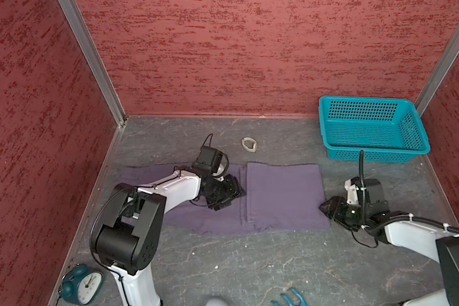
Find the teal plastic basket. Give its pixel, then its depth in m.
(391, 130), 1.229 m
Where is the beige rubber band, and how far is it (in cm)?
(254, 148), 111.4 cm
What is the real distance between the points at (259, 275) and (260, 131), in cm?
54.2
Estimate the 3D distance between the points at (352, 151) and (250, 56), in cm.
50.6
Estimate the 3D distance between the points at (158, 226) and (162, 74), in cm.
72.8
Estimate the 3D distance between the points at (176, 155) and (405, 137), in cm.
85.1
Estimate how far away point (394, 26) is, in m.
0.970
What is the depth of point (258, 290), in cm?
82.5
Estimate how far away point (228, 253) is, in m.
0.891
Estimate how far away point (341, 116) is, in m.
1.214
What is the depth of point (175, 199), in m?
0.617
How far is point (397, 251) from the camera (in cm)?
89.8
